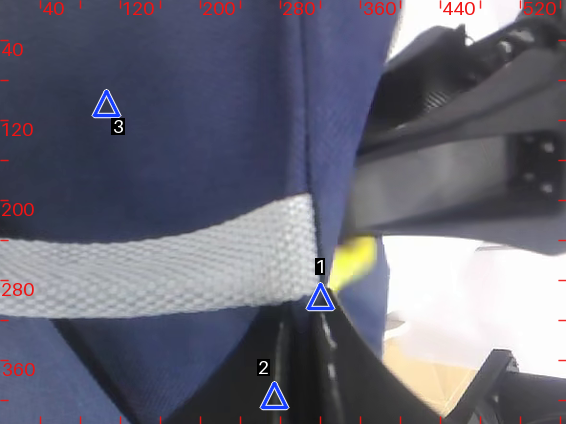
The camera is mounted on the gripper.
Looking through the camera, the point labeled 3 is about 5 inches away.
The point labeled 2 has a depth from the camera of 3 inches.
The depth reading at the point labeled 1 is 4 inches.
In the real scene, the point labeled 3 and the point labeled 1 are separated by 3 inches, point to point.
